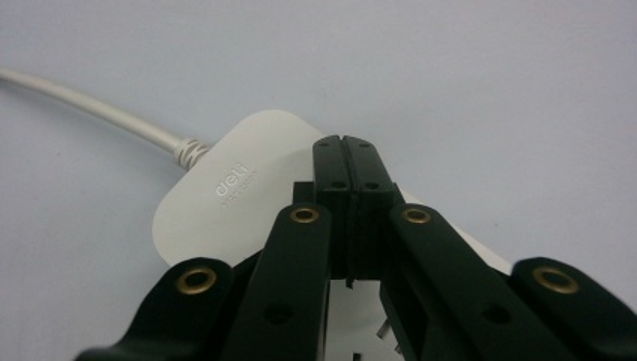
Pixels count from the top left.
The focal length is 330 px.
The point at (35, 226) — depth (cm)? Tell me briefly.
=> About 14.1 cm from the camera.
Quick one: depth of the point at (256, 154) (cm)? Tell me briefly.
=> 12.0 cm, roughly.
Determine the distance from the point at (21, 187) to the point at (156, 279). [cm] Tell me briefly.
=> Around 8.1 cm, point to point.
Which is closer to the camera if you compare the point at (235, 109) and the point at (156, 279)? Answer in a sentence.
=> It looks like the point at (156, 279) is nearer.
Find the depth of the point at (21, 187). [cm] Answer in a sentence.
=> It's roughly 14.8 cm from the lens.
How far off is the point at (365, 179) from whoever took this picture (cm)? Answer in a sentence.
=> Its depth is about 8.7 cm.
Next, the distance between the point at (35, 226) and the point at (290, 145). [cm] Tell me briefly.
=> Somewhere around 11.9 cm.
